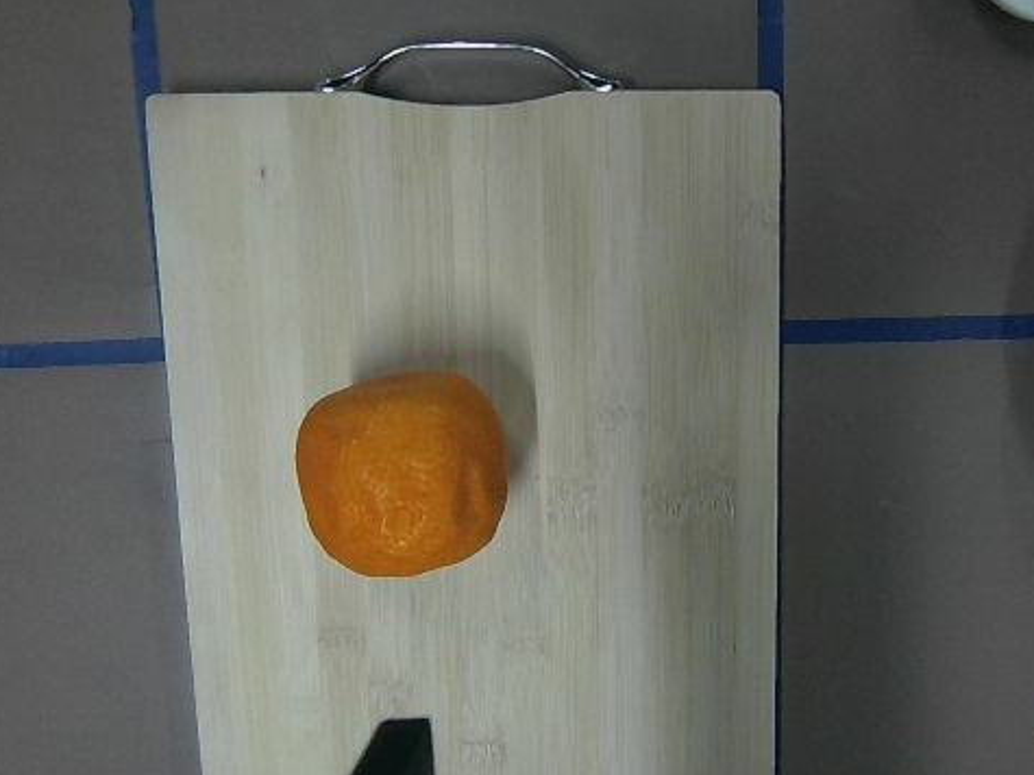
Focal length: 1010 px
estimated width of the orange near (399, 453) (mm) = 72
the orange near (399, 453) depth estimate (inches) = 13.5
